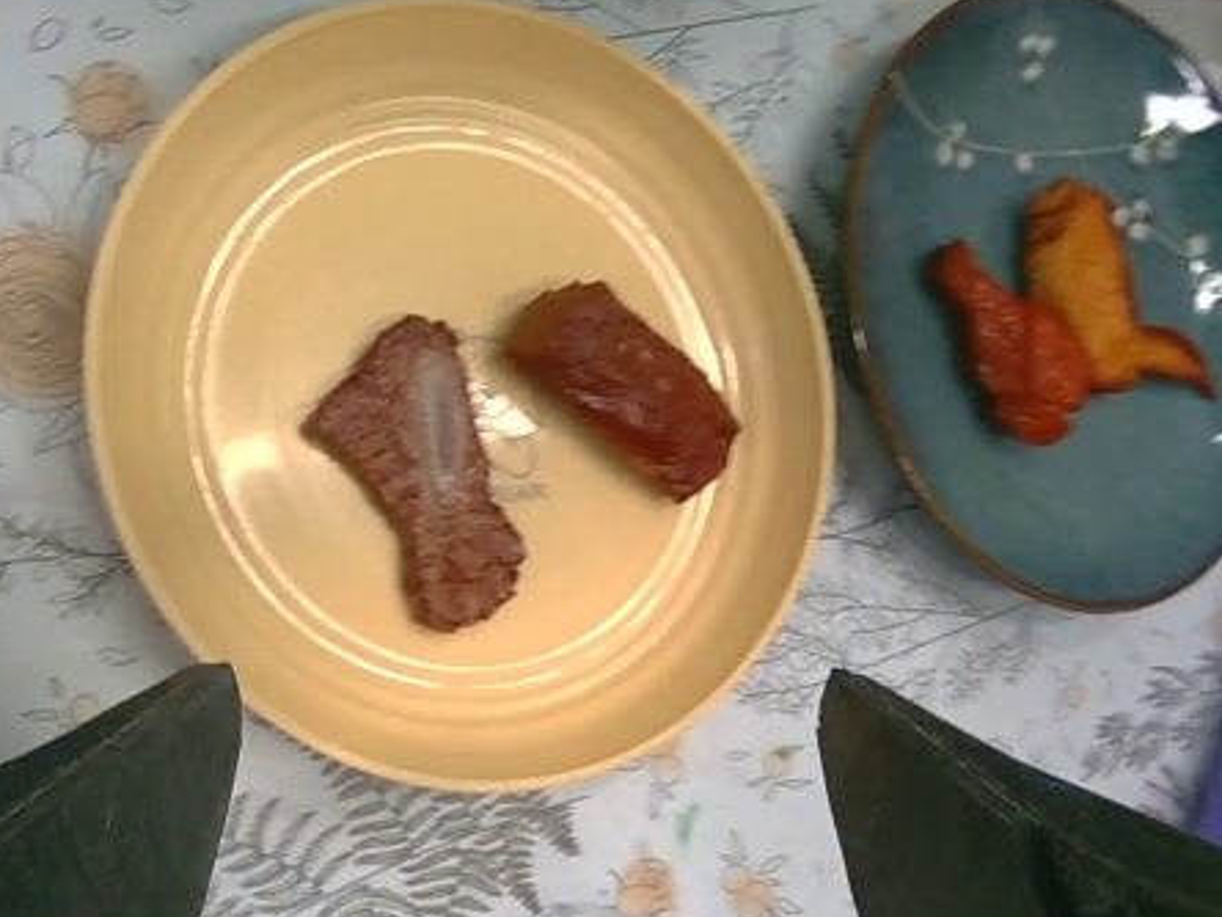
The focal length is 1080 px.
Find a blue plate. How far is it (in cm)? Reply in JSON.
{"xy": [975, 172], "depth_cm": 36.2}
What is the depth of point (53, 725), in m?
0.25
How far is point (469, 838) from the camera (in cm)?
29.1
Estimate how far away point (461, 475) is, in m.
0.28
